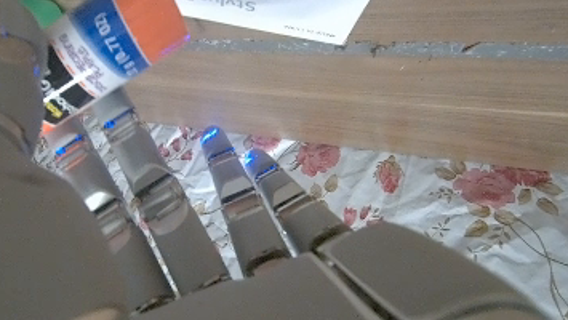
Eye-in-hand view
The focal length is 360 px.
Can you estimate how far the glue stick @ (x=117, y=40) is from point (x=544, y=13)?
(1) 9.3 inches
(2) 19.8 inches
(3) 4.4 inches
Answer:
1
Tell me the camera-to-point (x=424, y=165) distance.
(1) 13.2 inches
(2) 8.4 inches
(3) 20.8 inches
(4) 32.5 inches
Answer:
3
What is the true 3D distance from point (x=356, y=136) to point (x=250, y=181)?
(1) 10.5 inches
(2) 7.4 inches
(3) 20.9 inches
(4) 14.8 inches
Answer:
4
